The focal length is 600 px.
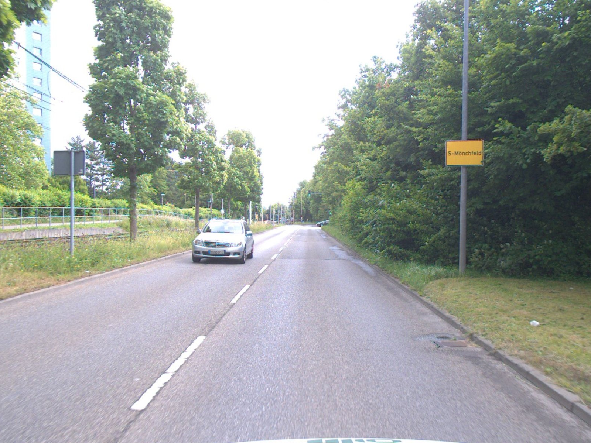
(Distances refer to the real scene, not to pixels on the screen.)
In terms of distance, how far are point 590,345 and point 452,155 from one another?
8429 millimetres

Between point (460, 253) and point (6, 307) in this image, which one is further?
point (460, 253)

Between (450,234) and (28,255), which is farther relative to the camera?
(450,234)

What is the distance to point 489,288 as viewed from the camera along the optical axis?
456 inches

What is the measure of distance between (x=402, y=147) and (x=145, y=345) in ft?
46.0

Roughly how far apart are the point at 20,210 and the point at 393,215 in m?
33.7

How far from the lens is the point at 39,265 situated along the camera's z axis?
13359mm

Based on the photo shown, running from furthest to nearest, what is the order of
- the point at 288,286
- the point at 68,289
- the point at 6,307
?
the point at 288,286 → the point at 68,289 → the point at 6,307

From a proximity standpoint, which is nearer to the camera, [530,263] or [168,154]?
[530,263]

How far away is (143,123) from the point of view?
21.2 meters

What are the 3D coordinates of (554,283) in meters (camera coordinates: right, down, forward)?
(5.68, 1.31, 12.87)

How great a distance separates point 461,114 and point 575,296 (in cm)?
572

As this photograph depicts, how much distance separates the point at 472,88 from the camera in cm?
1591

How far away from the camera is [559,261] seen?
14.2 m

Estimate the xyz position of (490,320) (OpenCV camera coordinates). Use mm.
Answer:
(2770, 1347, 8351)

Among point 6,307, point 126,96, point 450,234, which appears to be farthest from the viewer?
point 126,96

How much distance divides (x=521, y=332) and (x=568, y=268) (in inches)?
297

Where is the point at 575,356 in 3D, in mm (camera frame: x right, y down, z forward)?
(2861, 1319, 5977)

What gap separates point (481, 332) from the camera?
7.71 metres

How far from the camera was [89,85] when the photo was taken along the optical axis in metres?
21.4

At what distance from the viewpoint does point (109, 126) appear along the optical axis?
67.6 feet

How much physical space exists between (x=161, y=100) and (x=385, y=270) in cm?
1003

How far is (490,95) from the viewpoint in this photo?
16.3 m
